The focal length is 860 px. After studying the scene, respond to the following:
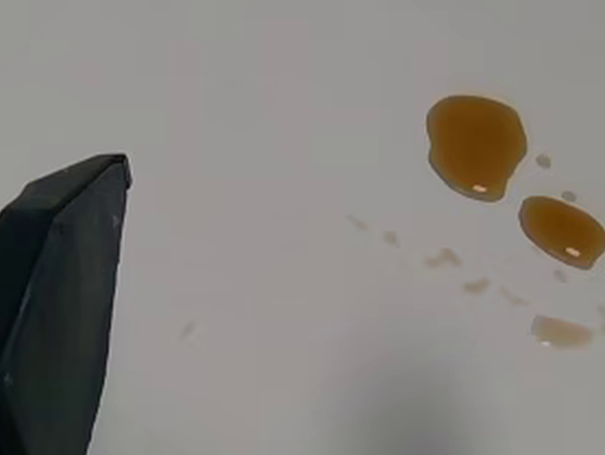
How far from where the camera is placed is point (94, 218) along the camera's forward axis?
0.366 ft

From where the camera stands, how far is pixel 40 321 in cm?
9.2

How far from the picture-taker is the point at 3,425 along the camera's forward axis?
0.268ft

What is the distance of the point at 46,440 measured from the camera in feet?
0.297

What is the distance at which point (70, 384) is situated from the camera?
10.0 cm

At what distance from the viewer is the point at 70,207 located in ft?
0.339

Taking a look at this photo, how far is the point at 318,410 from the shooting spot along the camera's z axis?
18.5 cm

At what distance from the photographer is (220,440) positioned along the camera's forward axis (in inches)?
7.01
